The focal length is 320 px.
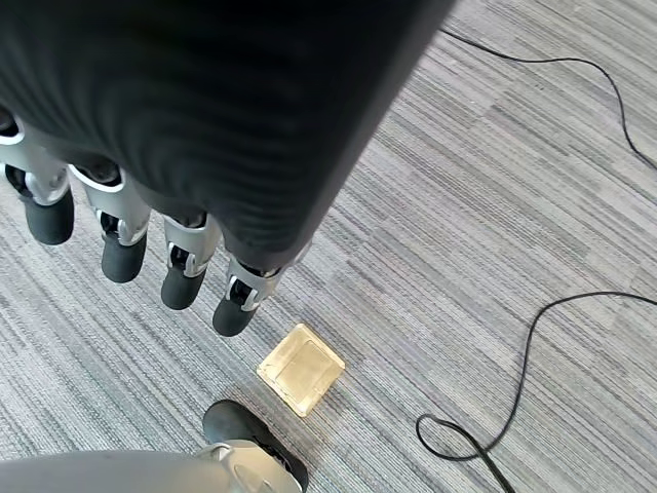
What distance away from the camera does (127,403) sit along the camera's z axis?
521 millimetres

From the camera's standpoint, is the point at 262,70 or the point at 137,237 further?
the point at 137,237

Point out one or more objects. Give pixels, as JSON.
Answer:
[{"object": "brass floor plate", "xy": [300, 368]}]

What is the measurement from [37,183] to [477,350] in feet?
2.11

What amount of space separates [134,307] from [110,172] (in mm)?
565

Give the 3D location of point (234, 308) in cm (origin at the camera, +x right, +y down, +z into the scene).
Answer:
(-3.2, 1.9, 13.1)

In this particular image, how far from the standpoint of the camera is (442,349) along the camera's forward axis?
58.3cm

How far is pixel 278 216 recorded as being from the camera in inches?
2.47

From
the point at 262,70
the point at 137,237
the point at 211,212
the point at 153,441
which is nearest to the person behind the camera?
the point at 262,70

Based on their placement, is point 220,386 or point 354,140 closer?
point 354,140

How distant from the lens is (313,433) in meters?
0.53

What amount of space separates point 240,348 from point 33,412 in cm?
33.0

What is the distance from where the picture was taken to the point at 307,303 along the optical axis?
23.28 inches

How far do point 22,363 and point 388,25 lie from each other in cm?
71.8

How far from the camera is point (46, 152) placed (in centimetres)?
7.2

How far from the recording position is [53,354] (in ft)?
1.76

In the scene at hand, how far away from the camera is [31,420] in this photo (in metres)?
0.50

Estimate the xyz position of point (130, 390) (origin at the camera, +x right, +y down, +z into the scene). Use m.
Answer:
(-0.295, 0.208, 0.527)
